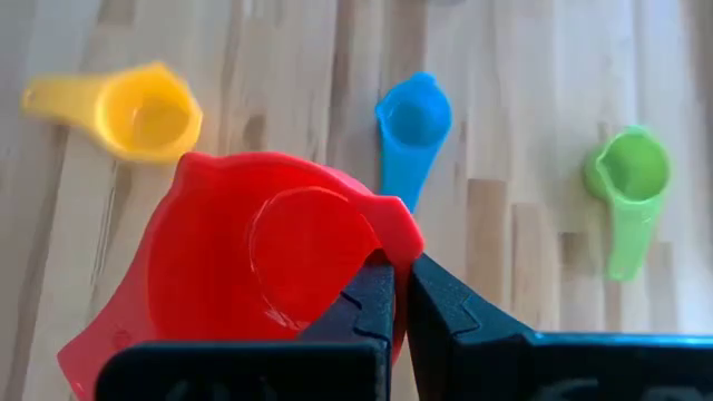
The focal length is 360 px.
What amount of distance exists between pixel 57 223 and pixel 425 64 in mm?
354

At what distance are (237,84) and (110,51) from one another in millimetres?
116

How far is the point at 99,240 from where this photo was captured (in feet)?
0.98

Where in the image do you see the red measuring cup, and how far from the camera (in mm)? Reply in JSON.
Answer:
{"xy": [262, 262], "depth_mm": 138}

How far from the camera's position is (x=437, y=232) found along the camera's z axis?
0.33 meters

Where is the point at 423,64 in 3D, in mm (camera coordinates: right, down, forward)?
(58, -134, 349)

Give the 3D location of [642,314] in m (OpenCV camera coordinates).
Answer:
(0.263, 0.106, 0.337)

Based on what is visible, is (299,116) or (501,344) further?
(299,116)

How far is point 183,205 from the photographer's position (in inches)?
4.54

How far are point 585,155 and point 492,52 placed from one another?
0.14 metres

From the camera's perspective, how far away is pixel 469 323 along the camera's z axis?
63 millimetres

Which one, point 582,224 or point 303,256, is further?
point 582,224

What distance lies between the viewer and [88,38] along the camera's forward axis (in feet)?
1.05

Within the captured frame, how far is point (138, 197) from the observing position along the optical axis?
30.7 cm

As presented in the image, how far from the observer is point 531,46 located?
1.192 ft

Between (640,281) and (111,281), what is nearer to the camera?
(111,281)

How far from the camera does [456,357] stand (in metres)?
0.06

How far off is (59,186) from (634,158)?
0.52m
